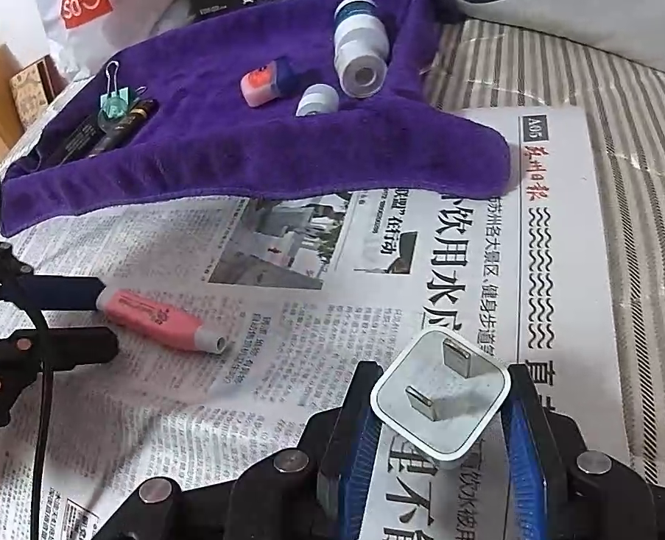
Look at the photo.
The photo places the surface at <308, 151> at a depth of 210 mm.
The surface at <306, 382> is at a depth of 163 mm.
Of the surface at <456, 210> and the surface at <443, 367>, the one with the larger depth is the surface at <456, 210>.
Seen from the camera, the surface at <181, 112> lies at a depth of 326 mm.
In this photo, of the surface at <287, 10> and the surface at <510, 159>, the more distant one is the surface at <287, 10>.
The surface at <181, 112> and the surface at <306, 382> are 254 mm apart.
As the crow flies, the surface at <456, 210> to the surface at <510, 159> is 33 mm.
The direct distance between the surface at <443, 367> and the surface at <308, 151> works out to 140 mm.
